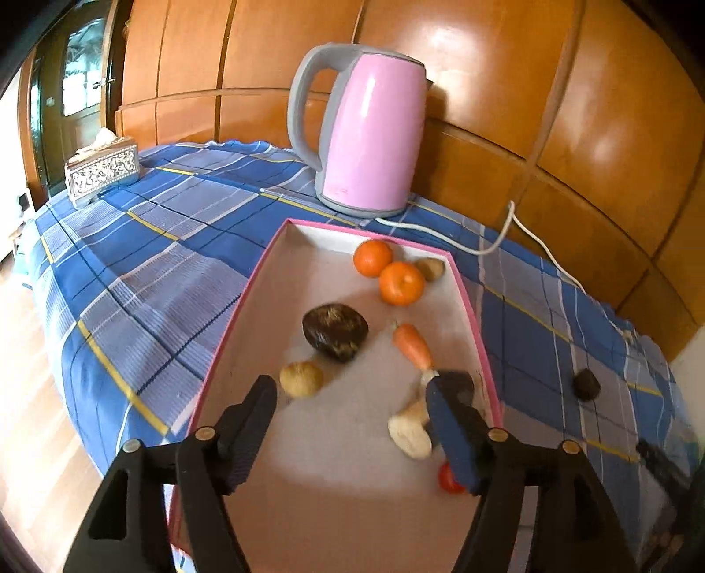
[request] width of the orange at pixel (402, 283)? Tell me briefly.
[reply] 42 mm wide.
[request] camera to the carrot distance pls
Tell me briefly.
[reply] About 206 mm.
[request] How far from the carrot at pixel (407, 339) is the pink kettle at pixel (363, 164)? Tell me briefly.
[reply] 240 mm
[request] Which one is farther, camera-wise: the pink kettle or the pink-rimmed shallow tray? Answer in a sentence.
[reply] The pink kettle is more distant.
